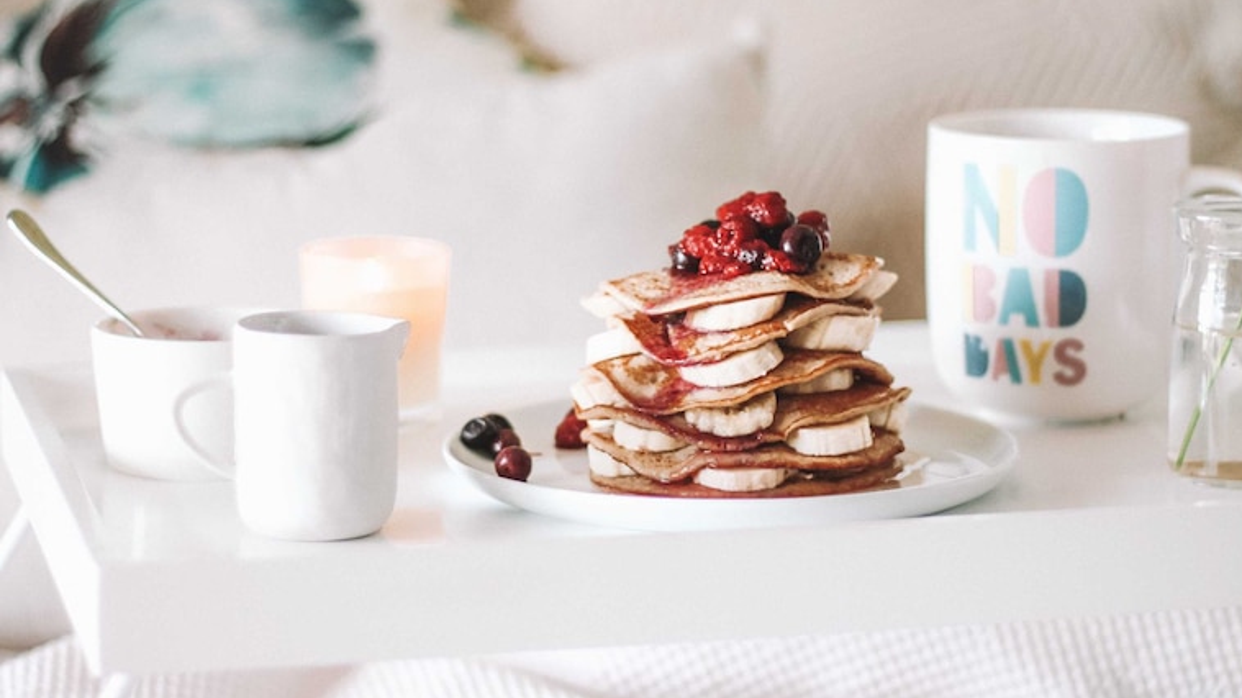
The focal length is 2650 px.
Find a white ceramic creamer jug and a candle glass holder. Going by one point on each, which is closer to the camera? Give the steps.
White ceramic creamer jug: at (312, 423), depth ≈ 83.9 cm
Candle glass holder: at (387, 295), depth ≈ 102.2 cm
Compare the depths: 83.9 < 102.2
Closer to the camera: white ceramic creamer jug
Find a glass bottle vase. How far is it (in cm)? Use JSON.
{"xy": [1239, 343], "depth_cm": 92.0}
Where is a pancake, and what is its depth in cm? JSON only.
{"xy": [780, 421], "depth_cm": 87.3}
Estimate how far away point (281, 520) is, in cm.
84.4
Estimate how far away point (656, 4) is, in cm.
133.3
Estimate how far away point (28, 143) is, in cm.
119.9
